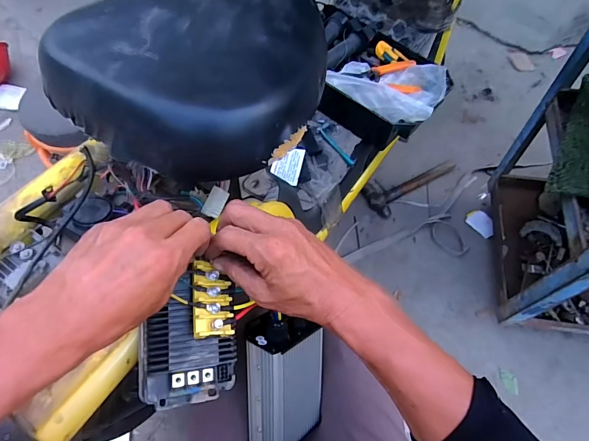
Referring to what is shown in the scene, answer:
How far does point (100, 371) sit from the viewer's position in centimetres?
36.0

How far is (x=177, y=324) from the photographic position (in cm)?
36.1

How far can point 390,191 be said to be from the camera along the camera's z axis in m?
1.07

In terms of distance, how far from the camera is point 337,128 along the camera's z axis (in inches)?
29.91

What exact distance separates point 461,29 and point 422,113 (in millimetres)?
952

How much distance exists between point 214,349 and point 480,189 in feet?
3.14

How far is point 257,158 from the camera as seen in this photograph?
0.36 m

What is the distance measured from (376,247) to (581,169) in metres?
0.50

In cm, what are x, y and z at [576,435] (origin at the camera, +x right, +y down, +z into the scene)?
(59.7, 45.6, 79.8)

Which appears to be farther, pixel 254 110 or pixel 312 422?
pixel 312 422

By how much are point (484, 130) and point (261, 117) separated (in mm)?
1060

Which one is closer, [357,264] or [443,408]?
[443,408]

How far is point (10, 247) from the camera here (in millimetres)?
436

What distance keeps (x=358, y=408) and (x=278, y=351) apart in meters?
0.15

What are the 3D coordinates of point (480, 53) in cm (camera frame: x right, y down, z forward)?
(63.4, -56.7, 128.0)

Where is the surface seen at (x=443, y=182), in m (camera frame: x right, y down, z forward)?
(0.432, -0.112, 1.094)

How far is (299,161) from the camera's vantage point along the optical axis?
0.70 meters

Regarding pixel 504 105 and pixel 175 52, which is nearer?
pixel 175 52

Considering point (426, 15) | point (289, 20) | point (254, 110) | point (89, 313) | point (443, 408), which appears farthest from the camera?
point (426, 15)

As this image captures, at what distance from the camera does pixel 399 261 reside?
1.01 m

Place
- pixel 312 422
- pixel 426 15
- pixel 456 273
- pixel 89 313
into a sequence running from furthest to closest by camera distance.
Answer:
1. pixel 456 273
2. pixel 426 15
3. pixel 312 422
4. pixel 89 313

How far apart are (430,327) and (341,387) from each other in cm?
50.8

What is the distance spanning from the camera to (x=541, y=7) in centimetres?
130.1
